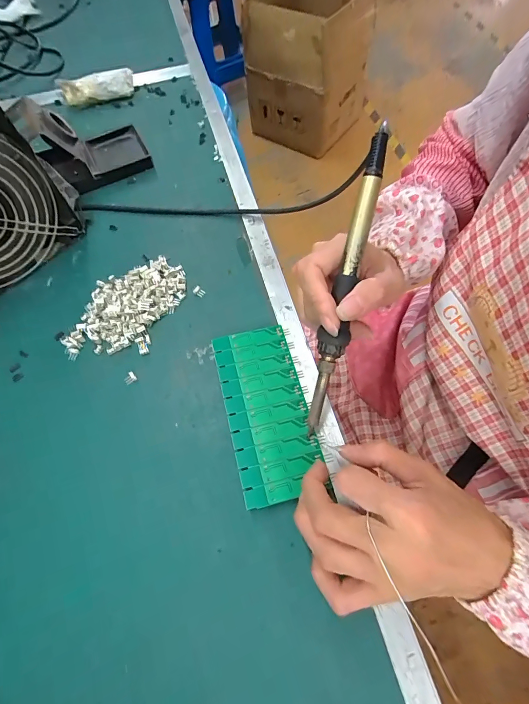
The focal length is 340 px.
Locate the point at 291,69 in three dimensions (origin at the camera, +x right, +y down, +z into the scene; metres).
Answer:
(0.098, -1.048, 1.277)

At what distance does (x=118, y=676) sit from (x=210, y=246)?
34.4cm

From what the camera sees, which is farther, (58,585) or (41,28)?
(41,28)

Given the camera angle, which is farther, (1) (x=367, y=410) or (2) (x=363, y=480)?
(1) (x=367, y=410)

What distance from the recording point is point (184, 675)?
210mm

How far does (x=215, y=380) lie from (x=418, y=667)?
22.9cm

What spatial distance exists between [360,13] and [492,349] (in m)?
1.650

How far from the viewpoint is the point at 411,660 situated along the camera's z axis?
0.665 ft

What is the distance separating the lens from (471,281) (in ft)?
0.890

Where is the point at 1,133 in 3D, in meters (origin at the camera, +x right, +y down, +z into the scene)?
(-0.206, -0.170, 0.270)

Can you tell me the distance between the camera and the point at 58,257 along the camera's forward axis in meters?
0.360

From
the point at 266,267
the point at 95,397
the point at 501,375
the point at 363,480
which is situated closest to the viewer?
the point at 363,480

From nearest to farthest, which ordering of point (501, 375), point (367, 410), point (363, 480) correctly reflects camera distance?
point (363, 480)
point (501, 375)
point (367, 410)

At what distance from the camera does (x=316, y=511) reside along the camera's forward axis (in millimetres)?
200

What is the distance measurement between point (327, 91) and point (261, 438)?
5.058 ft

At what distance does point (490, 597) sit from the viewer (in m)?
0.198

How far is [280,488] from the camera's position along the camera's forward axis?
24.1 centimetres

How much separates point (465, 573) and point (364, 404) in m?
0.227

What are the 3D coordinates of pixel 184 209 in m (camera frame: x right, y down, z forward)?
(-0.087, -0.157, 0.378)

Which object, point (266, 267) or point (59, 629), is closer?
point (59, 629)

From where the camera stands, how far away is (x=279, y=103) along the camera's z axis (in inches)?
57.57

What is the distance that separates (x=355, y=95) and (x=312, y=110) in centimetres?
27.6

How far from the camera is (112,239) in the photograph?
0.367m
